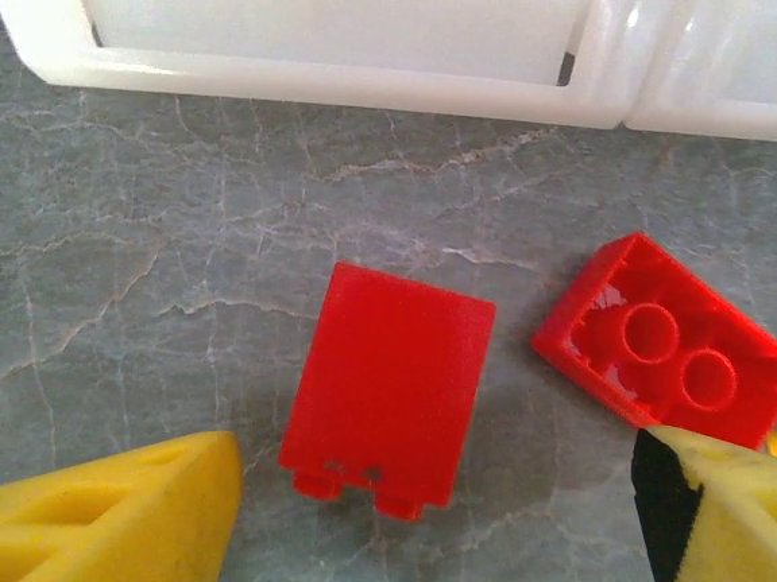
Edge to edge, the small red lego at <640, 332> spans three centimetres.
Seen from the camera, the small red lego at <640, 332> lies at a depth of twelve centimetres.
